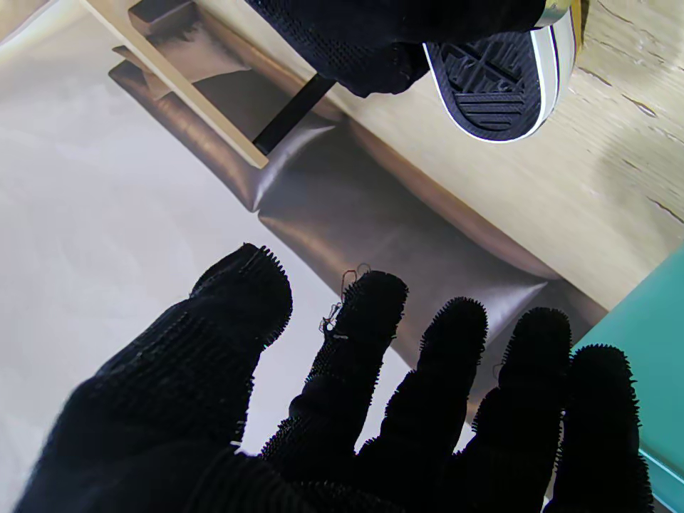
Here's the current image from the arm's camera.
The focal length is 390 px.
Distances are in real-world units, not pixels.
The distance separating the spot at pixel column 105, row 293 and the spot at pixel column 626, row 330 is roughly 69.7 cm.
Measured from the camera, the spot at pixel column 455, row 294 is 50.5 cm away.
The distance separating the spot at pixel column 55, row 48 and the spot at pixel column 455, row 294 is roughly 92.8 cm.
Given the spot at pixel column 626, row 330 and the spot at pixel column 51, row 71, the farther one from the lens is the spot at pixel column 51, row 71.
